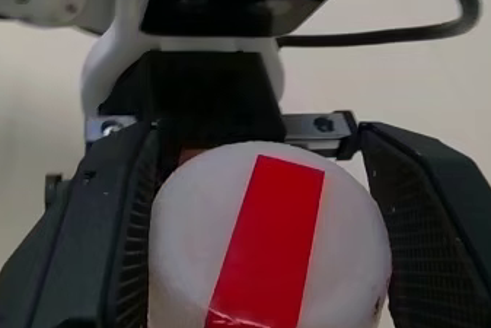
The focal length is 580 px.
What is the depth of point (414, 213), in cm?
7.9
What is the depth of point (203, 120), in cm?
14.3
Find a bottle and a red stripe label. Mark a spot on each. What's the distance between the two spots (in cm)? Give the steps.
Bottle: at (271, 245), depth ≈ 7.9 cm
Red stripe label: at (252, 318), depth ≈ 7.2 cm
Difference in the image plane ≈ 0.8 cm
Depth difference = 7.9 − 7.2 = 0.7 cm
Straight-line distance = √(difference in the image plane² + depth difference²) = √(0.8² + 0.7²) = 1.1 cm
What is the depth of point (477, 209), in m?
0.071
